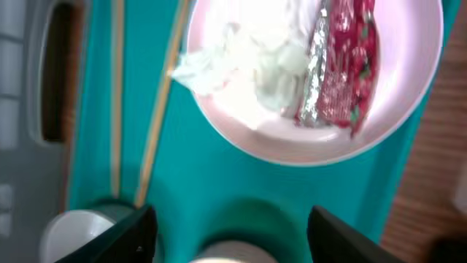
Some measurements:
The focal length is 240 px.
> Robot self-check: advance 180 millimetres in gripper direction; still short of the red-and-silver wrapper at (x=343, y=66)? Reply YES or NO.
NO.
> Left or right of the claw is the red-and-silver wrapper at (x=343, y=66)?
right
> In the gripper's frame of reference, is the red-and-silver wrapper at (x=343, y=66) up or down from the jaws' axis, and how much, in mm?
up 44
